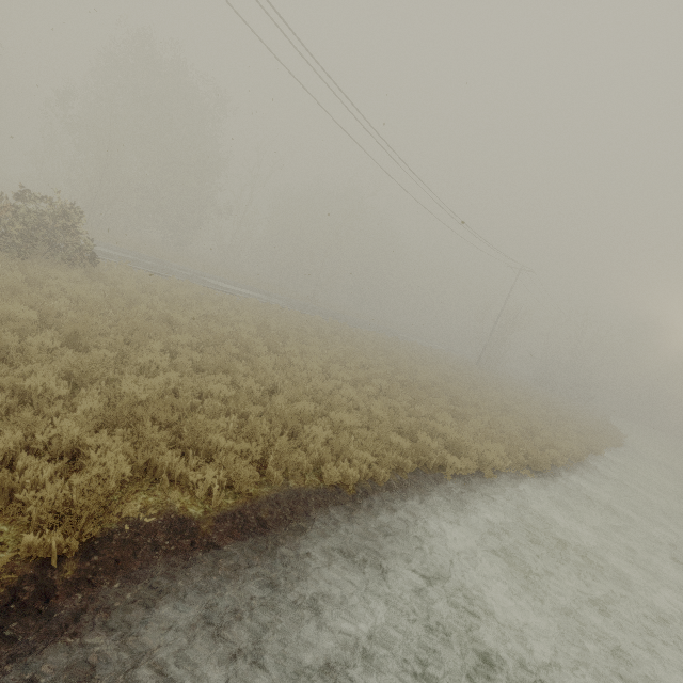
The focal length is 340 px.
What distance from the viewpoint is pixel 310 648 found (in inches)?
150

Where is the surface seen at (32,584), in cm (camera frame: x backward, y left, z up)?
(-330, 298, -234)

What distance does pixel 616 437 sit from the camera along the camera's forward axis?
26.9m

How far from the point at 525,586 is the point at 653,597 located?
383cm

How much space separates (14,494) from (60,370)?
131 inches

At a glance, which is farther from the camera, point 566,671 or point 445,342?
point 445,342

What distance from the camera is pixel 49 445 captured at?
4691mm

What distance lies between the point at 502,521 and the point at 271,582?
6.20m

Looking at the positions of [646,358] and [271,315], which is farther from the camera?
[646,358]

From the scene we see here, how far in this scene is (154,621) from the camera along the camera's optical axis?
3.44 metres

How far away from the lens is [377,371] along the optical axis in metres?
16.0

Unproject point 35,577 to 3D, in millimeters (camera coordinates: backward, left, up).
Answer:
(-3355, 3004, -2323)

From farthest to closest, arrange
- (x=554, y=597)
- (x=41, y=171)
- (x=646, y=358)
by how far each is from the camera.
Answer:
(x=646, y=358) → (x=41, y=171) → (x=554, y=597)

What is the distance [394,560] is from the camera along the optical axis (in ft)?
18.2

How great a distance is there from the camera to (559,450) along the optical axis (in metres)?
15.0

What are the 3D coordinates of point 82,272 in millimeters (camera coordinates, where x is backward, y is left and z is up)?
(-13500, 10230, 2721)

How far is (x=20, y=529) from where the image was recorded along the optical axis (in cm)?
373

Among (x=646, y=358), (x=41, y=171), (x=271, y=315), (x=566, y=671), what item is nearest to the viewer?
(x=566, y=671)

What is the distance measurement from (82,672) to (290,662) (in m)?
1.90

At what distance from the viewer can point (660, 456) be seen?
2931 cm
